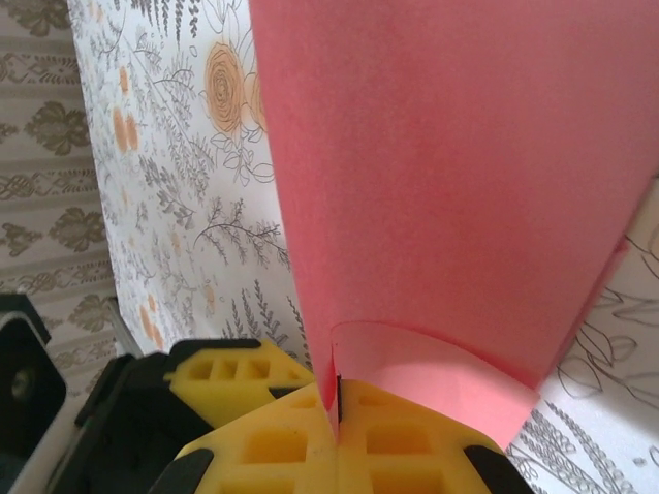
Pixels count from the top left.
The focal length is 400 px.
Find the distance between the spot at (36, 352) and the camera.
I'd estimate 131 mm.
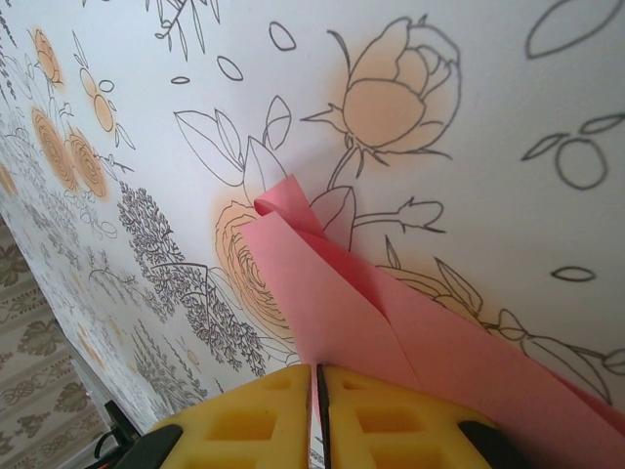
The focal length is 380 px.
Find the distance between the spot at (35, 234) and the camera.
I'd estimate 330 mm.
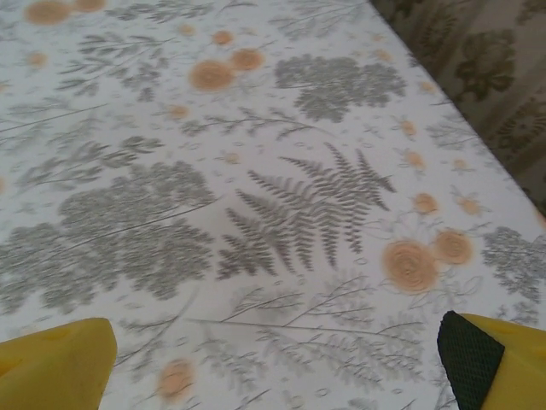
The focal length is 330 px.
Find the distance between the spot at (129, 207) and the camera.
I'd estimate 243 mm.
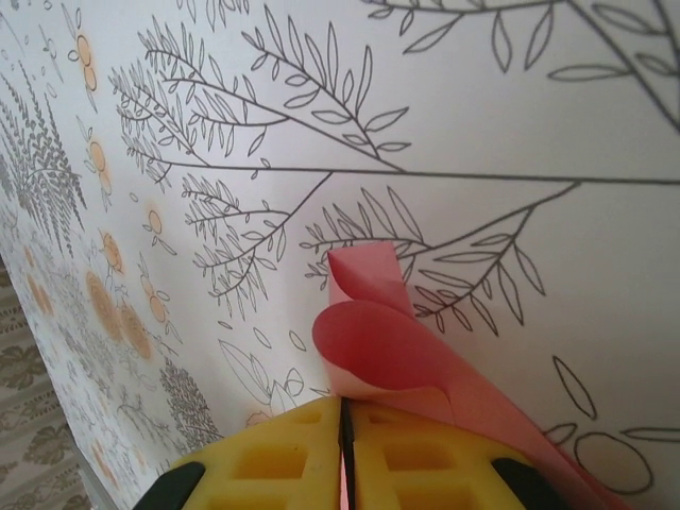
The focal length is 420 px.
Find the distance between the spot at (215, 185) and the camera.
I'd estimate 103 mm.
